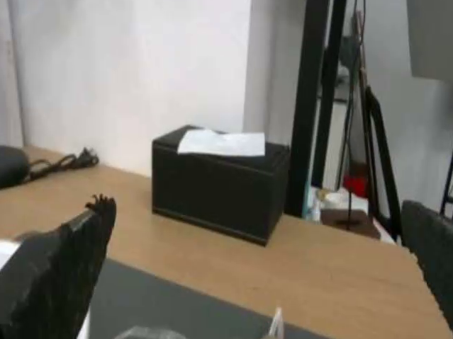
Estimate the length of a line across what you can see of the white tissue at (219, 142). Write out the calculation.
True span ≈ 12.9 cm
Endpoints: (180, 140), (264, 145)
Span in pixels = sqrt((264 - 180)^2 + (145 - 140)^2) = 84 px
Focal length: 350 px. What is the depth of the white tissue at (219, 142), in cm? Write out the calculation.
Depth = focal length * true span / span in pixels = 350 * 12.9 / 84 = 53.8 cm
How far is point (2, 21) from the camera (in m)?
0.710
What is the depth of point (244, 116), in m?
0.633
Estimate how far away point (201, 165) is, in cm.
52.0
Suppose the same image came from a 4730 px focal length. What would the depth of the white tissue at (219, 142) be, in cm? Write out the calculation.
Depth = focal length * true span / span in pixels = 4730 * 12.9 / 84 = 726.4 cm
